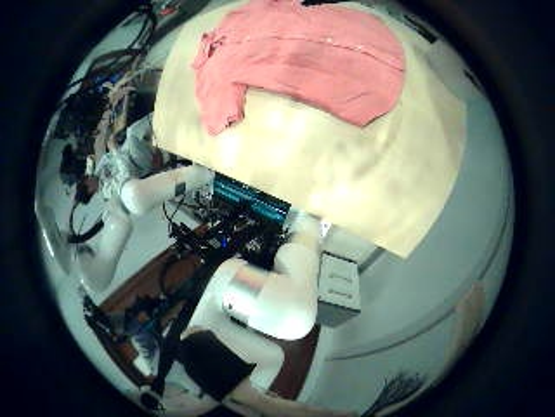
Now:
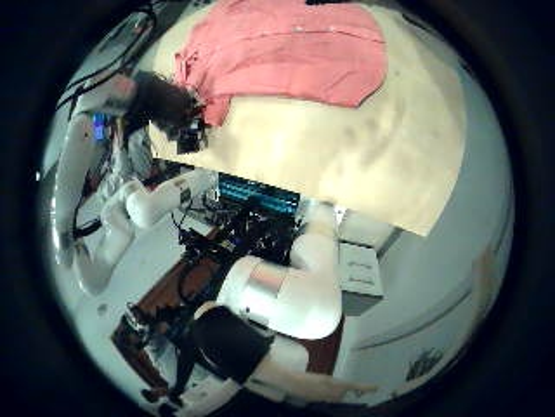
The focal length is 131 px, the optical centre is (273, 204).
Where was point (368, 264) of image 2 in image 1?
[349, 278]
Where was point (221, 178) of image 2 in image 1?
[217, 177]
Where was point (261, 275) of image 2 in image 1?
[244, 276]
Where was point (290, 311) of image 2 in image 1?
[269, 311]
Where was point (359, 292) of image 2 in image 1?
[338, 304]
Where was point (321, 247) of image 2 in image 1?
[304, 257]
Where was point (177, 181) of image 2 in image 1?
[174, 174]
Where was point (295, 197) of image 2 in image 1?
[286, 206]
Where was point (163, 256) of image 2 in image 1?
[150, 242]
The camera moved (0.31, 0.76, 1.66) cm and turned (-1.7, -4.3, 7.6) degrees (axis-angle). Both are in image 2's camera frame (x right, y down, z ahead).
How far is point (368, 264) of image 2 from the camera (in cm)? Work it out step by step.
Same point in image 1: (349, 278)
Lens distortion: too large to triangulate
Depth ≈ 91.6 cm
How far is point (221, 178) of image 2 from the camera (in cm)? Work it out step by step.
Same point in image 1: (217, 177)
Lens distortion: small
With the camera's turn undone = (217, 177) rotated by (1.7, 4.3, -7.6) degrees = (225, 181)
Disparity in x = 225 − 221 = 4 px, too small to triangulate
Depth ≈ 48.5 cm
